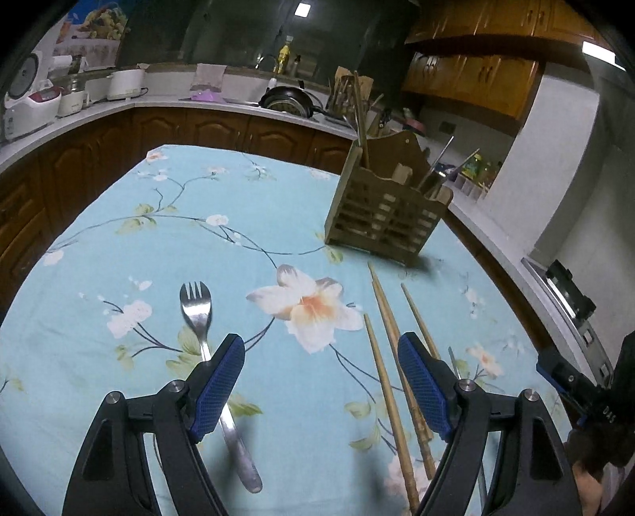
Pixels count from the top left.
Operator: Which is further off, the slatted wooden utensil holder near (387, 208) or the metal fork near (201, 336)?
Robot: That's the slatted wooden utensil holder.
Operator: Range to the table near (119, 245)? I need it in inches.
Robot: Approximately 8.6 in.
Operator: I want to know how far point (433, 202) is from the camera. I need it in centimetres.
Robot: It's roughly 31.6 cm from the lens.
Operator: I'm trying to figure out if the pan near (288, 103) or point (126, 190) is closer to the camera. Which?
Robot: point (126, 190)
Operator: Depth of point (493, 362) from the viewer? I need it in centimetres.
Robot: 24.8 cm from the camera.
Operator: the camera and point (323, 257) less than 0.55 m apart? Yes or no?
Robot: yes
